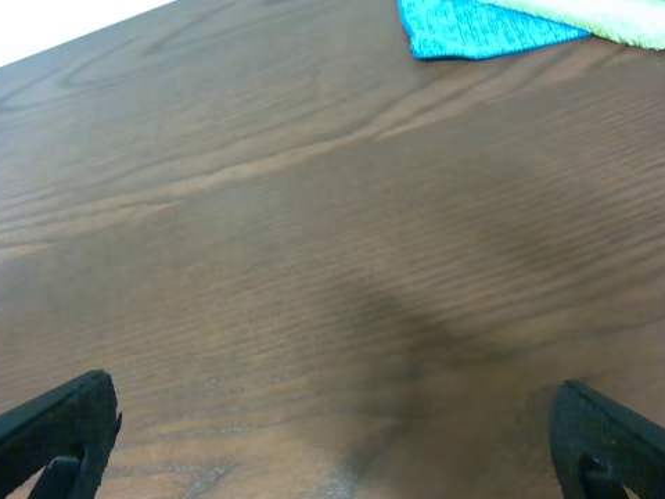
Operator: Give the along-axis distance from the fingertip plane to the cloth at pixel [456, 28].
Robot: 30.2cm
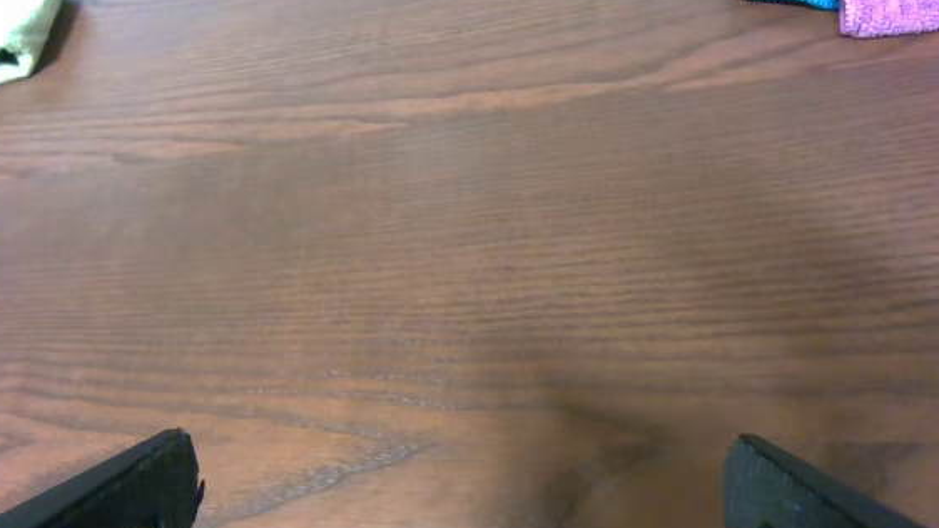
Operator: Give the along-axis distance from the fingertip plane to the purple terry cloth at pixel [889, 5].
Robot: 22.4cm
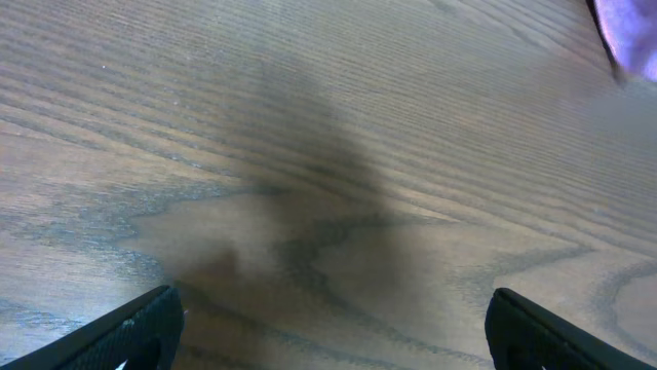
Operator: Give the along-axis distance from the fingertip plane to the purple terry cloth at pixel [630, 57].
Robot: 28.9cm
